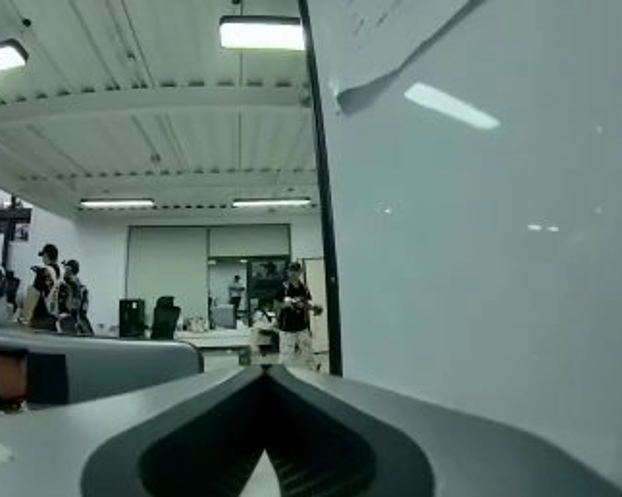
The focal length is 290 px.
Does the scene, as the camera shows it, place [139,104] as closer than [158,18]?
No

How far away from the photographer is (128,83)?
1864 mm

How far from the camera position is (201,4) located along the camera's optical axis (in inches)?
51.99

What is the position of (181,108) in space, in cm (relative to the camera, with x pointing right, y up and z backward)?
(-103.5, 113.5, -205.5)

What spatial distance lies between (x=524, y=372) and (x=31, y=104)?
10.658 ft

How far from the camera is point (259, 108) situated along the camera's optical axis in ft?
7.292

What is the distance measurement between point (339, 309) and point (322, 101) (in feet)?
0.642

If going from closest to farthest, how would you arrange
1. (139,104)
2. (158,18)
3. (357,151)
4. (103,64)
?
(357,151), (158,18), (103,64), (139,104)

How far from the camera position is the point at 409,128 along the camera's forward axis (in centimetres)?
15.2

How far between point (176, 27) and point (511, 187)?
7.051 feet

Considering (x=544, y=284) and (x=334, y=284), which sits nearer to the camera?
(x=544, y=284)

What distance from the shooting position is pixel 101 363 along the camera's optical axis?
0.092 m

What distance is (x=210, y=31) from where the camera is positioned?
1.545m

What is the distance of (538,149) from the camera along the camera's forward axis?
0.087 metres

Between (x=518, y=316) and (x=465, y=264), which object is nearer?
(x=518, y=316)

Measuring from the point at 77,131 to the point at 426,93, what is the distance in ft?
11.511

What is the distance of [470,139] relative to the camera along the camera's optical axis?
0.115 metres

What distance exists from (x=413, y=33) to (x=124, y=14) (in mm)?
2079

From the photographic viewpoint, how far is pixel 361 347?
0.692 ft

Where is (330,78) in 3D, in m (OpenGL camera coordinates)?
(0.020, 0.155, -0.241)

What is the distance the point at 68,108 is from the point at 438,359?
2933mm

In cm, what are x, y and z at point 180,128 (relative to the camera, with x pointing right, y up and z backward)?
(-133.4, 123.7, -264.3)

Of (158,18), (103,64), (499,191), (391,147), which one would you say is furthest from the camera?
(103,64)
